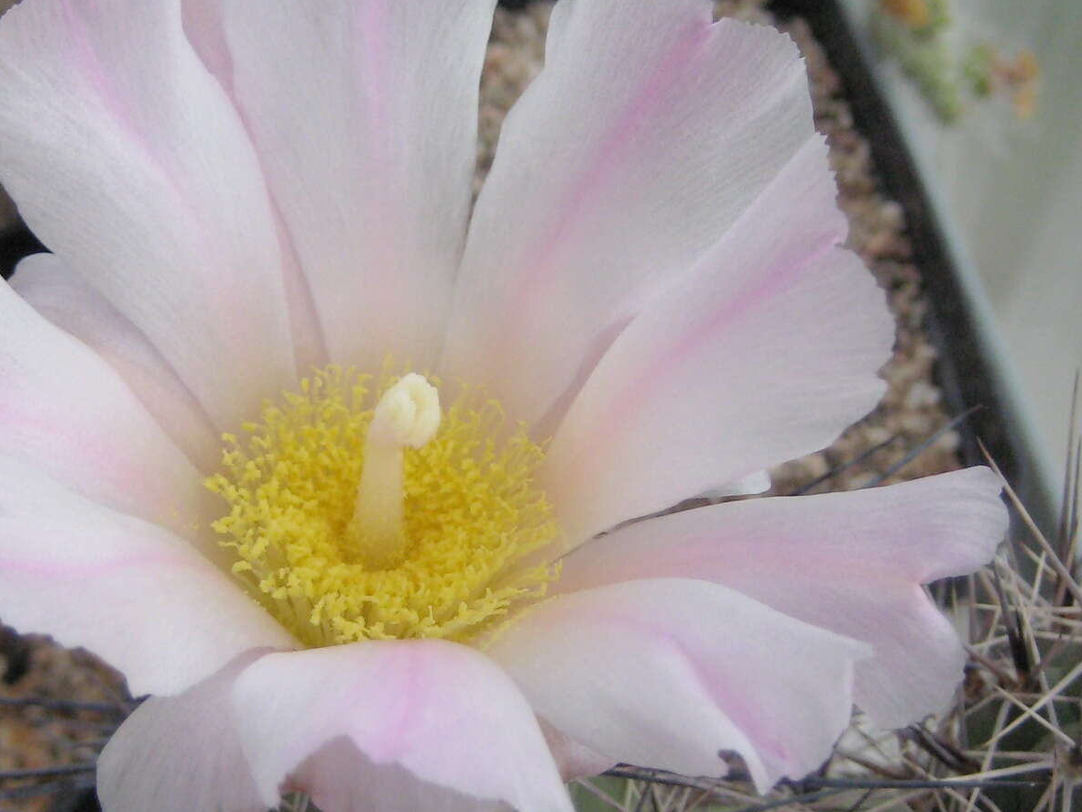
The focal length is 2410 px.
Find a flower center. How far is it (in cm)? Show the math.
Pixel: (382, 513)
Endpoints: (207, 486), (553, 537)
Apparent size = √((553 - 207)² + (537 - 486)²) = 350 px
True size ≈ 2.0 cm
Distance = focal length · true size / apparent size = 2410 · 2.0 / 350 = 13.8 cm
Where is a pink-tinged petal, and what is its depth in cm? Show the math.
Pixel: (617, 171)
Endpoints: (486, 385), (710, 6)
Apparent size = √((710 - 486)² + (385 - 6)²) = 440 px
True size ≈ 2.3 cm
Distance = focal length · true size / apparent size = 2410 · 2.3 / 440 = 12.6 cm
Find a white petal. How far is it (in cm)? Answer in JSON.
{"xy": [142, 171], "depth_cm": 12.6}
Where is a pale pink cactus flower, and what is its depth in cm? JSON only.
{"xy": [399, 388], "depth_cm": 12.6}
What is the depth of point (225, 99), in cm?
12.8
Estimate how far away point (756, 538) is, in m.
0.121
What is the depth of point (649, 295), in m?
0.130
